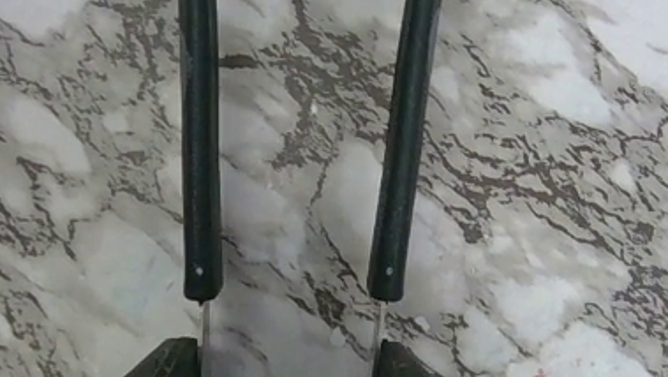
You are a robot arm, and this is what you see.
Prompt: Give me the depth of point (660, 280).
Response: 16.0 centimetres

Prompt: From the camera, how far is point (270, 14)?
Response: 16.2 centimetres

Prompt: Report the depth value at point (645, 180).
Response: 16.2 centimetres

